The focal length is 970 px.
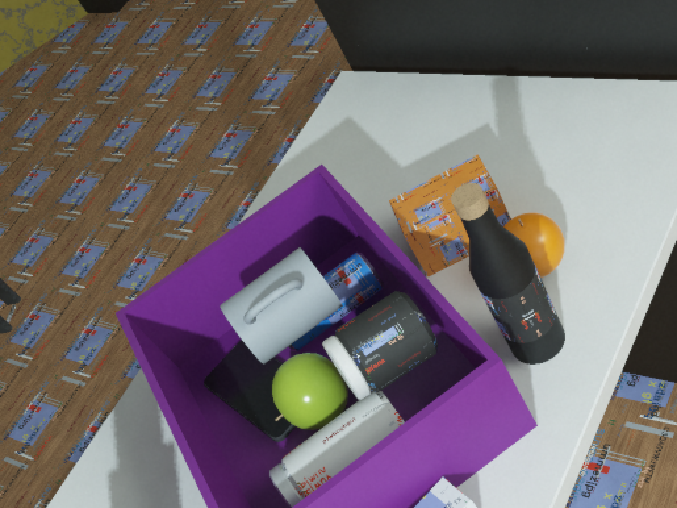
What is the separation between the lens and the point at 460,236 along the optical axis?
111.8 cm

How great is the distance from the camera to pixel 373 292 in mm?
1144

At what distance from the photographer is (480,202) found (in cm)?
86.0

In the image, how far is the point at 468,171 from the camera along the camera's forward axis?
3.677ft

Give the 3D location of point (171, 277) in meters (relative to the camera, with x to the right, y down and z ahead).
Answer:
(-0.195, 0.027, 1.159)

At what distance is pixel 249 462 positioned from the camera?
42.56 inches

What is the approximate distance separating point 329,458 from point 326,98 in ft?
2.219

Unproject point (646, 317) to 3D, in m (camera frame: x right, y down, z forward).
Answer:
(0.545, 0.112, 1.688)

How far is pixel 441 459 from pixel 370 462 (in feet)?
0.269

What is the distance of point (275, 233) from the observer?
1.187 meters

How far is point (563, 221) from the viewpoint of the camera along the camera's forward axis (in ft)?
3.651

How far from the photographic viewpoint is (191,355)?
1.230 metres

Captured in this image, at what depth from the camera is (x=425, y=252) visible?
1.121 metres

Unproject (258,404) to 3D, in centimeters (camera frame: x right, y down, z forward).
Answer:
(-9.2, 17.3, 112.0)
